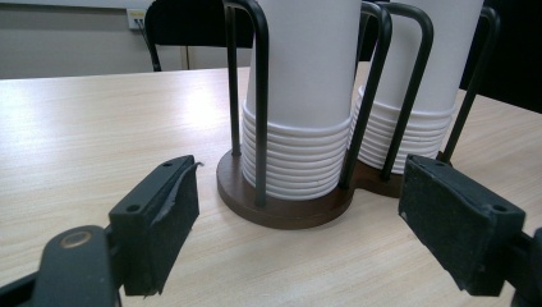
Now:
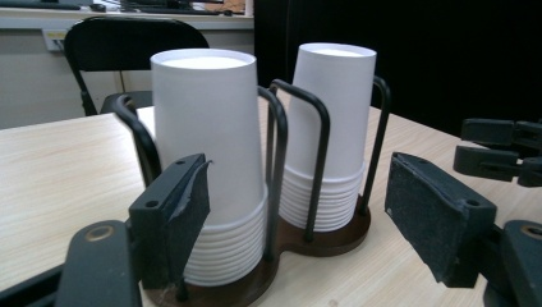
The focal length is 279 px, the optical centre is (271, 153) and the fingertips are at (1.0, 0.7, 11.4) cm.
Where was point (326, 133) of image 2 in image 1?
[427, 51]
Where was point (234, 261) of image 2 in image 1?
[313, 176]
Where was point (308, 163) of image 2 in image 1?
[396, 94]
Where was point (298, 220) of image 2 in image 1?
[375, 159]
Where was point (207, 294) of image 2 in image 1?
[284, 205]
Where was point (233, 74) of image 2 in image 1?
out of view
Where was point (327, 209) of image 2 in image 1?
[411, 147]
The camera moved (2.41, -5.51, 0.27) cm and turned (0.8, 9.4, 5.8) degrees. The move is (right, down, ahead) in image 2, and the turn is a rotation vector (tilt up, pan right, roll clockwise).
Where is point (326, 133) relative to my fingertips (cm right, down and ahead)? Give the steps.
Same point in image 1: (427, 51)
Lens distortion: small
Corrected for the turn = (427, 51) rotated by (-0.8, -9.4, -5.8) degrees = (361, 50)
Disparity in y = 50 - 133 = -83 px
Pixels from centre = 50 - 153 = -103 px
Depth = (focal length · move down - pixels from centre · move ahead) / disparity = (279 · (-5.51) - (-103) · 0.27) / (-83) = (-1537.29 - (-27.81)) / (-83) = -1509.48 / (-83) = 18.2 cm
Right of the camera = (x - centre x) · depth / focal length = (326 - 271) · 18.2 / 279 = 3.6 cm
Down from the camera = (y - centre y) · depth / focal length = (133 - 153) · 18.2 / 279 = -1.3 cm
Offset = (right, down, depth) - fingertips = (3.6, -1.3, 18.2) - (1.0, 0.7, 11.4) = (2.6, -2.0, 6.8) cm
Would the fingertips close on that exact spot? no
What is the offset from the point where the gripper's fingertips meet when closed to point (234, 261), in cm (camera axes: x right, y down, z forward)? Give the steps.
Same point in image 1: (313, 176)
Lens distortion: small
Corrected for the turn = (313, 176) rotated by (-0.8, -9.4, -5.8) degrees = (269, 178)
Disparity in y = 178 - 261 = -83 px
Pixels from centre = 178 - 153 = 25 px
Depth = (focal length · move down - pixels from centre · move ahead) / disparity = (279 · (-5.51) - 25 · 0.27) / (-83) = (-1537.29 - 6.75) / (-83) = -1544.04 / (-83) = 18.6 cm
Right of the camera = (x - centre x) · depth / focal length = (234 - 271) · 18.6 / 279 = -2.5 cm
Down from the camera = (y - centre y) · depth / focal length = (261 - 153) · 18.6 / 279 = 7.2 cm
Offset = (right, down, depth) - fingertips = (-2.5, 7.2, 18.6) - (1.0, 0.7, 11.4) = (-3.5, 6.5, 7.2) cm
Would the fingertips close on that exact spot? no
